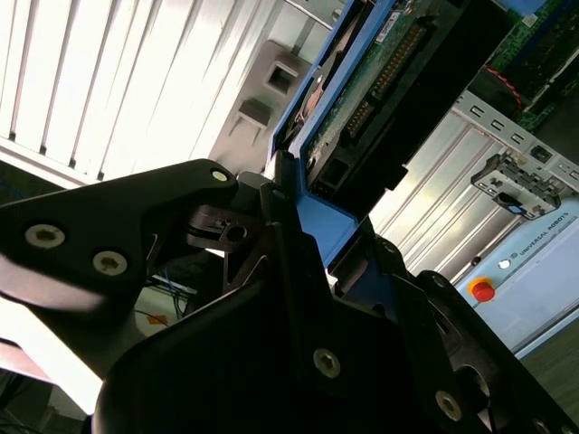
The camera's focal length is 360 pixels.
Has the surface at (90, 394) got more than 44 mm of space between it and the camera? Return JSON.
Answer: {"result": true}
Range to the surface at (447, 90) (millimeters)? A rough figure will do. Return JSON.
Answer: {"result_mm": 111}
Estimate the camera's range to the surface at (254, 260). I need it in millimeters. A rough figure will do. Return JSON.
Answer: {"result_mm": 101}
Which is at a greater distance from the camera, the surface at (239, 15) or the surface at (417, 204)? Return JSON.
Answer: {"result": "surface at (417, 204)"}
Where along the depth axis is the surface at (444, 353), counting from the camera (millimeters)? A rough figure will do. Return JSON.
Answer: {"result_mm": 84}
